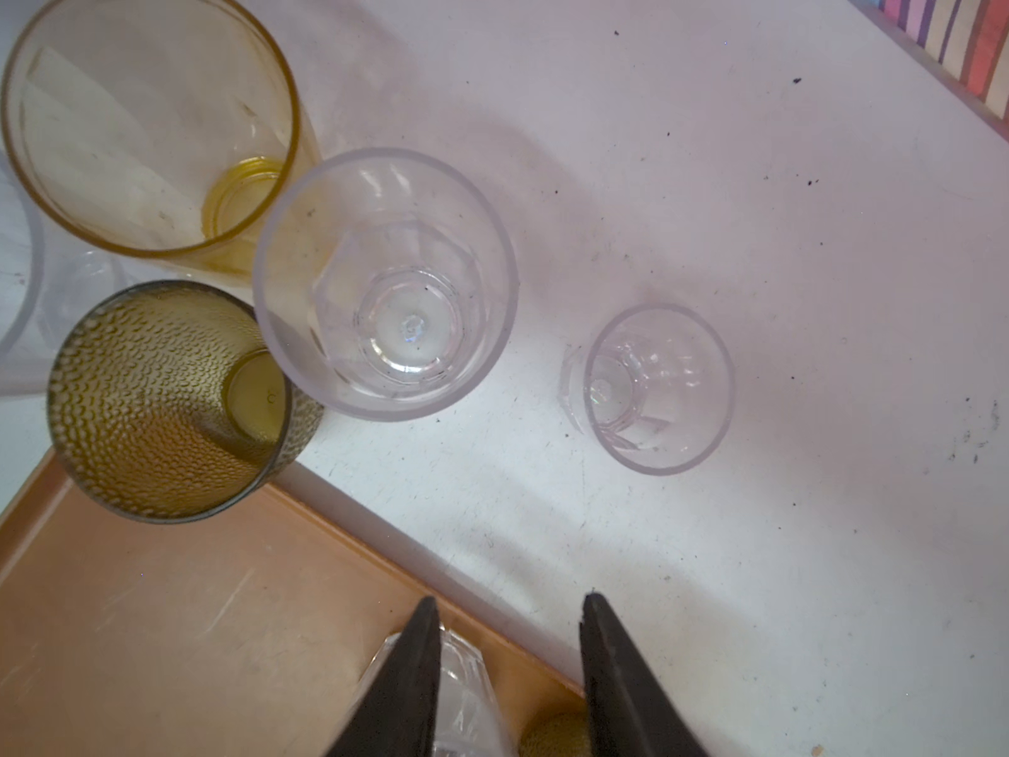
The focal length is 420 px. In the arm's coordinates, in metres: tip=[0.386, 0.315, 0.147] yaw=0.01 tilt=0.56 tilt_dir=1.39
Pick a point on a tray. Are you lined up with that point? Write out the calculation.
Tray: pixel (115, 634)
Spot straight below the gripper: (470, 500)
Error right in the image ~ -0.166 m
Error up in the image ~ -0.054 m
Image right, in the arm's axes = (cos(yaw), sin(yaw)) = (cos(0.01), sin(0.01)) = (1.000, 0.010)
Image up, in the arm's axes = (-sin(yaw), cos(yaw)) = (-0.010, 1.000)
Move = error right * image right + error up * image up = -0.166 * (1.000, 0.010) + (-0.054) * (-0.010, 1.000) = (-0.165, -0.056) m
New position = tip + move = (0.386, 0.315) + (-0.165, -0.056) = (0.221, 0.259) m
Length of the move = sqrt((-0.165)**2 + (-0.056)**2) = 0.174 m
Lined up (within 0.02 m)? 0.174 >= 0.02, so no
